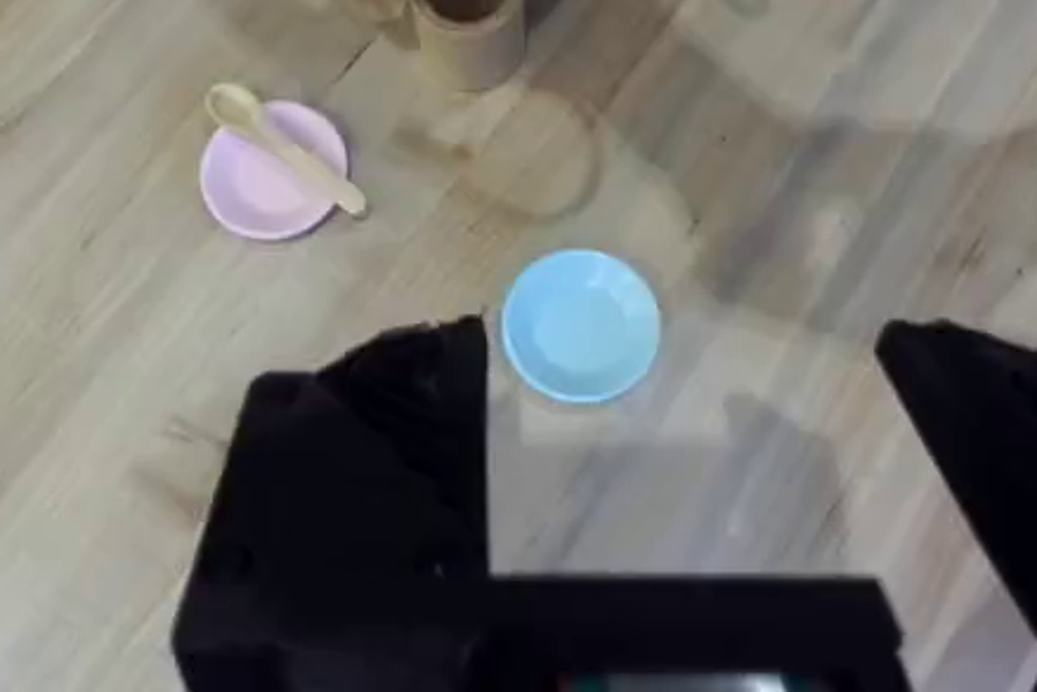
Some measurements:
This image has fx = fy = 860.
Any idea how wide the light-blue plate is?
7.9 centimetres
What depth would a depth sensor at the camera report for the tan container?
47.2 centimetres
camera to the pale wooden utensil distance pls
45.9 centimetres
